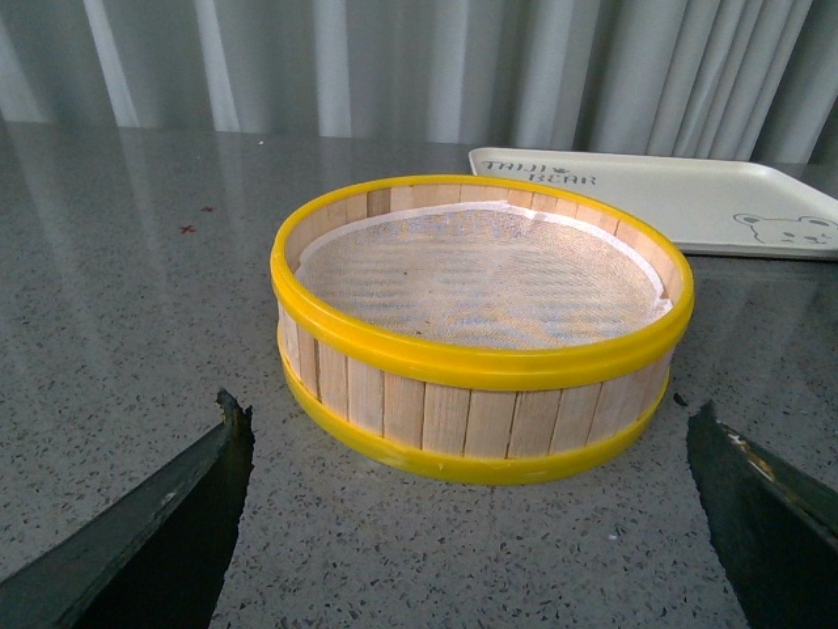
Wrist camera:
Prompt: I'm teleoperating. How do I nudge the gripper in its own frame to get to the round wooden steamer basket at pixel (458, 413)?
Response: right: 0.7cm, then down: 6.2cm, then forward: 8.0cm

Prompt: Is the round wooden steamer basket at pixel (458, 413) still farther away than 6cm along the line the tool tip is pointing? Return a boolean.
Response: true

